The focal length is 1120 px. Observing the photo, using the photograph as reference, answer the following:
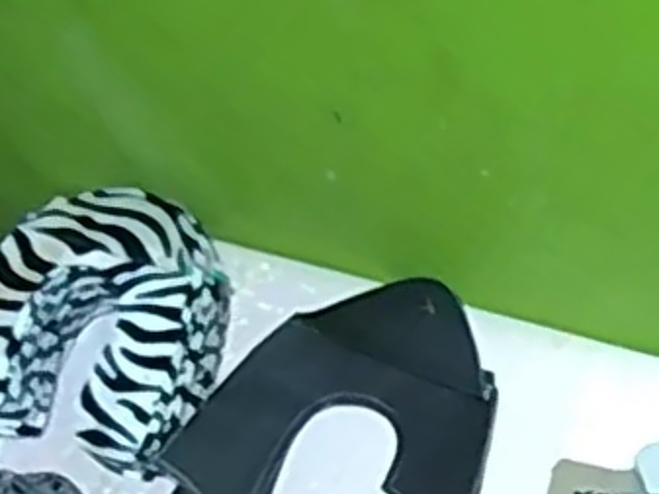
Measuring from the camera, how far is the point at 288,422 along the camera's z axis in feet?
2.410

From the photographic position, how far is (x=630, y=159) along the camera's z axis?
0.550m

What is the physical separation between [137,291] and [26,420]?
0.349 ft

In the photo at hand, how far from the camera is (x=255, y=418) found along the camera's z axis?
2.423 ft

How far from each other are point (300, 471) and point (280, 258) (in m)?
0.164

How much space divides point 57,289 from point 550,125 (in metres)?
0.362

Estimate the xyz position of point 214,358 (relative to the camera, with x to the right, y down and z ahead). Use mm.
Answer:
(-70, 73, 767)

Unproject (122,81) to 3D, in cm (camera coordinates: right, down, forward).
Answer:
(-11.7, -9.8, 71.4)

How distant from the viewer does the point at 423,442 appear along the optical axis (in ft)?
2.324

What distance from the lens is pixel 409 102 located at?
615 mm

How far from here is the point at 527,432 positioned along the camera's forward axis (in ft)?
2.266

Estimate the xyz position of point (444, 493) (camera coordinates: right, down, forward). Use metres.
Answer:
(0.070, 0.150, 0.683)

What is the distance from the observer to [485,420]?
0.700 m

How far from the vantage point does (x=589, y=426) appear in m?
0.684

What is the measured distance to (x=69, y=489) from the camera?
740mm
